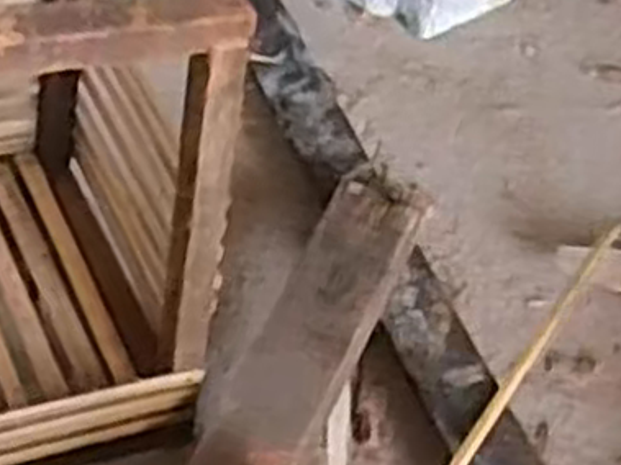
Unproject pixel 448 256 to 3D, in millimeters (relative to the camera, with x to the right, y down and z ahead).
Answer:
(114, 20, 1000)

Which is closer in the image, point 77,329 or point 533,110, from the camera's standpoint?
point 77,329

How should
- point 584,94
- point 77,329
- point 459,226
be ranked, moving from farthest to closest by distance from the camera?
point 584,94
point 459,226
point 77,329

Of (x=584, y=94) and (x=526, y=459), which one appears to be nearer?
(x=526, y=459)

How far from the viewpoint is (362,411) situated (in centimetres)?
90.2

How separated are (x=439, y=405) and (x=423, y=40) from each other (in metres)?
0.438

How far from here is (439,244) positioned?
1.010 m

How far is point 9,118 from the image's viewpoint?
100.1cm

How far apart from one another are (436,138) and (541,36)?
0.582ft

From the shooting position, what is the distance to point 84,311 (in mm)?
915

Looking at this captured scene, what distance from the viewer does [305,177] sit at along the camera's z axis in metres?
1.009

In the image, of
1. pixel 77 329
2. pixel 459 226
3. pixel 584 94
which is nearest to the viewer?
pixel 77 329

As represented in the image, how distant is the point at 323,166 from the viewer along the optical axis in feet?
3.280

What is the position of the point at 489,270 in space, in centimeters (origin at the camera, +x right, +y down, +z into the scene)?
(14.6, 3.2, 99.1)

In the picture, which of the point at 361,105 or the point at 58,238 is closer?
the point at 58,238

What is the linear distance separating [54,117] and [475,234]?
0.360 m

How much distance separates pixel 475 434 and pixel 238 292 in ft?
0.824

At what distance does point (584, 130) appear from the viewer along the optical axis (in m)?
1.100

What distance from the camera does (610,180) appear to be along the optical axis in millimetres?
1067

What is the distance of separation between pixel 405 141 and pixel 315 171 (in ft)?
0.399

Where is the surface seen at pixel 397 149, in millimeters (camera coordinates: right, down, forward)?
(77, -74, 1077)

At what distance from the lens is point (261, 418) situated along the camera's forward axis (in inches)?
32.00

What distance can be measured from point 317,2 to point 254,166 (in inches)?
8.39
